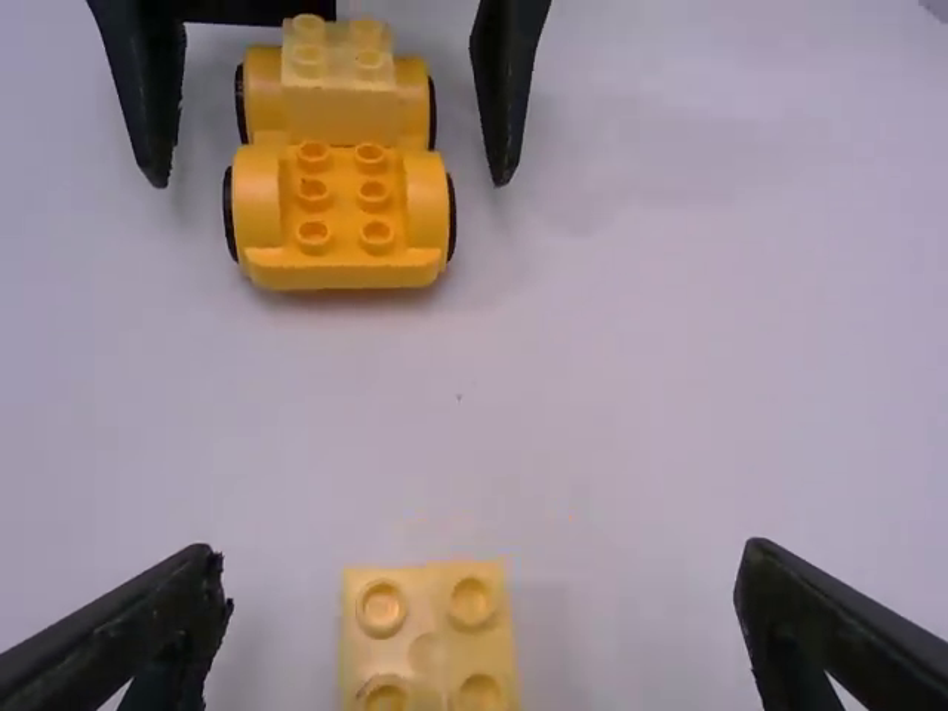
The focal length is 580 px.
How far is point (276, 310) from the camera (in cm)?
16.2
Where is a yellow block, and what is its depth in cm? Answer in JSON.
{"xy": [427, 600], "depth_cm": 10.7}
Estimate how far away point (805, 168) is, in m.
0.24
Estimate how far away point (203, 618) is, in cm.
8.9
